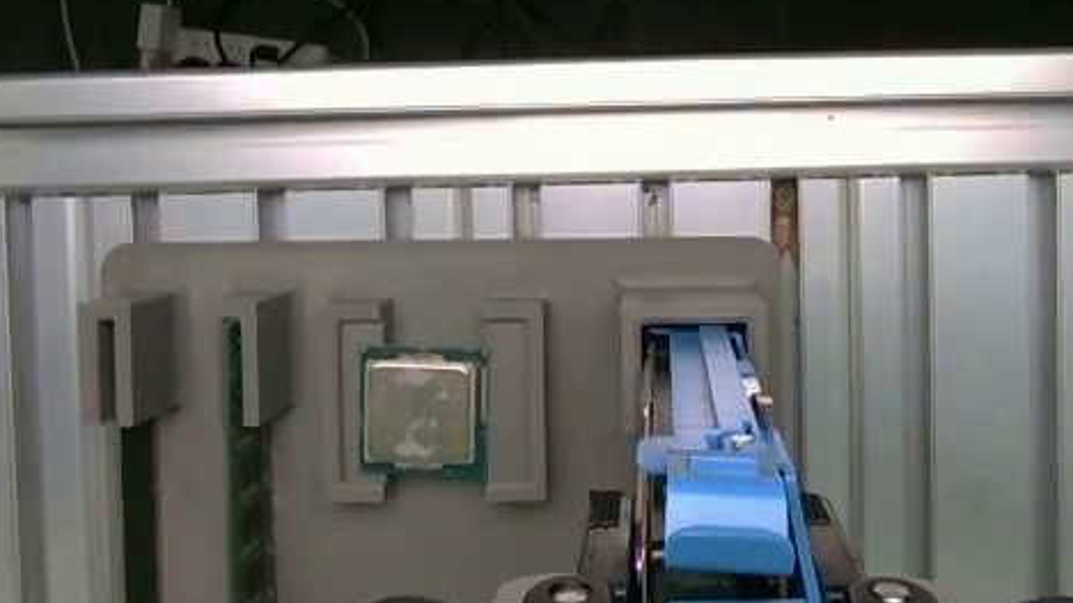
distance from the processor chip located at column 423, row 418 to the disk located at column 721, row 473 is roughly 16 centimeters
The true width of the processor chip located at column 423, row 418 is 4 centimeters.
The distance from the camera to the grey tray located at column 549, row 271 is 27 centimeters.
